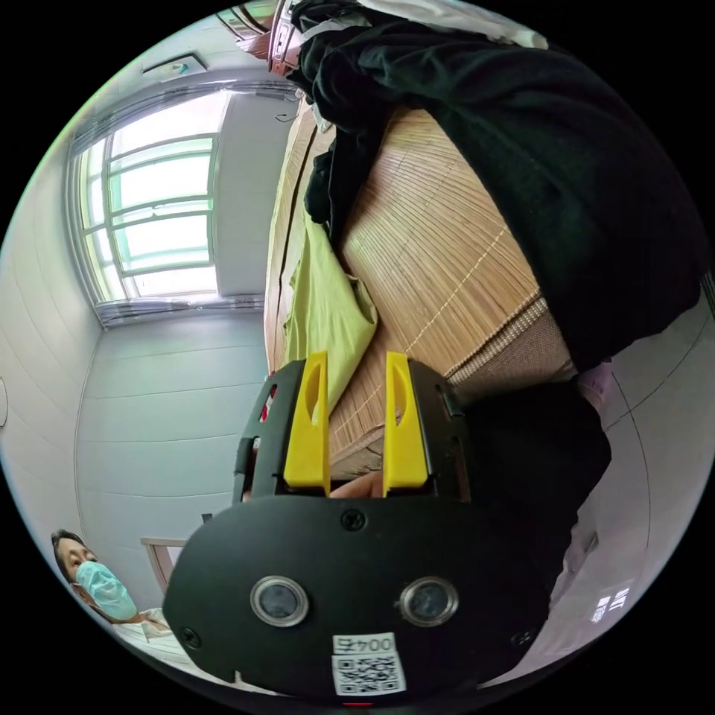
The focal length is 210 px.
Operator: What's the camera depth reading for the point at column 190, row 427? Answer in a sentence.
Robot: The range from the camera to the point at column 190, row 427 is 59.0 inches.
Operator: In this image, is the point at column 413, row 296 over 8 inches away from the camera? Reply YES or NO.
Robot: NO
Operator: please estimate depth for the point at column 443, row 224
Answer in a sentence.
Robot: As far as I can tell, the point at column 443, row 224 is 4.2 inches from the camera.
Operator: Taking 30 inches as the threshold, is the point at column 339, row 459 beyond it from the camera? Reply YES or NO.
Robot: NO
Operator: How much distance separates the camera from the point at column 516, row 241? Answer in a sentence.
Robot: The point at column 516, row 241 is at a depth of 2.7 inches.
